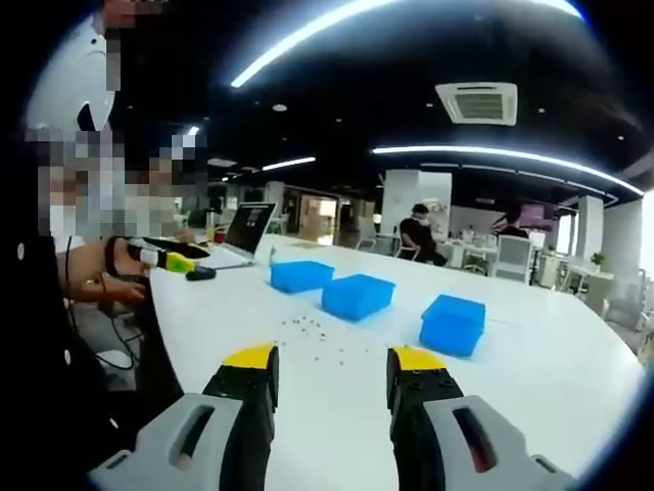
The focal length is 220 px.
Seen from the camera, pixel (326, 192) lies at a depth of 188 inches.
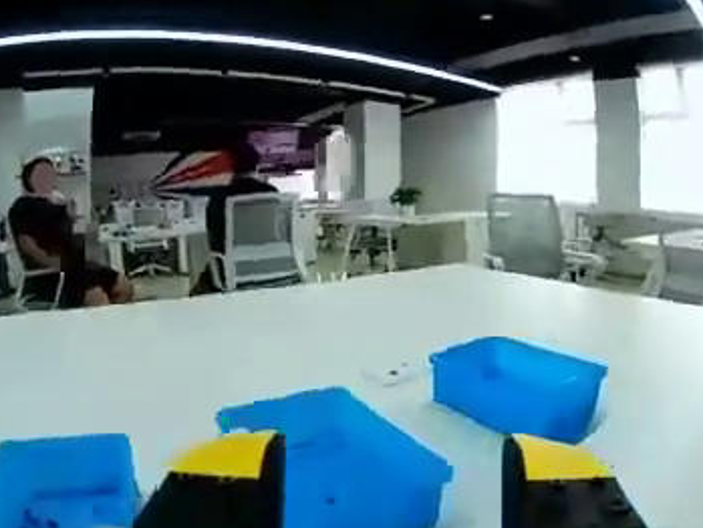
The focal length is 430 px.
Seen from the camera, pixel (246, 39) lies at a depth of 127 inches.
